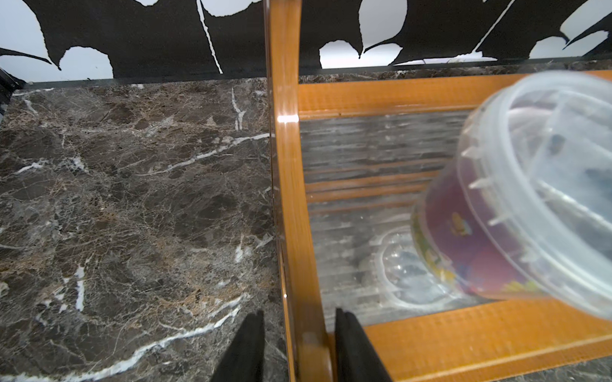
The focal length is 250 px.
Let me know the depth of the surface at 29,242. Answer in centimeters.

25.3

Let me know the depth of the surface at 187,285. Answer in centimeters.

25.2

Let me know the depth of the surface at 148,64. Answer in centimeters.

35.7

Let me know the depth of the surface at 601,198. Answer in centimeters.

7.3

Let me know the depth of the surface at 56,105. Answer in centimeters.

31.9

Let me know the depth of the surface at 358,342. Answer in centimeters.

7.9

Along the viewing direction, how far away is the surface at 431,348? Answer in centimeters.

10.5

